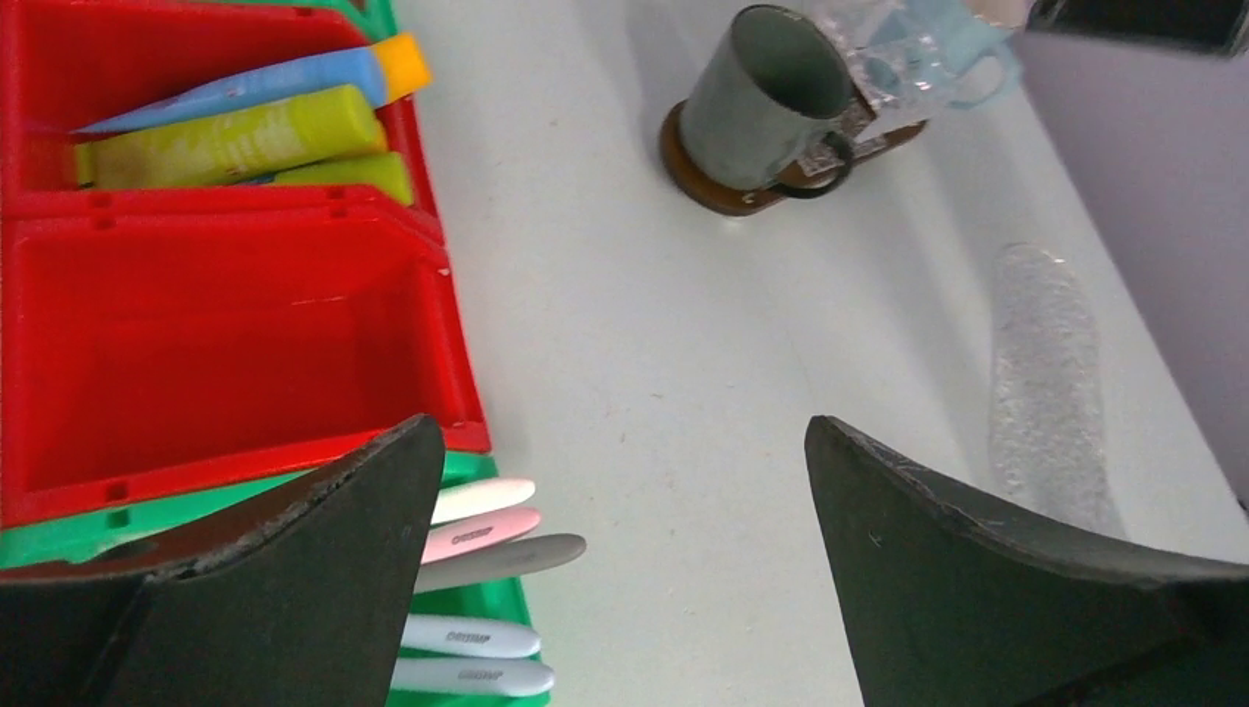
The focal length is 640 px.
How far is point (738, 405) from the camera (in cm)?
42.4
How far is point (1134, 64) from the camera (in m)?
0.68
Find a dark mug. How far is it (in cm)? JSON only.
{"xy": [747, 146], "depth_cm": 41.1}
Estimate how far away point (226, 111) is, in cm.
30.8
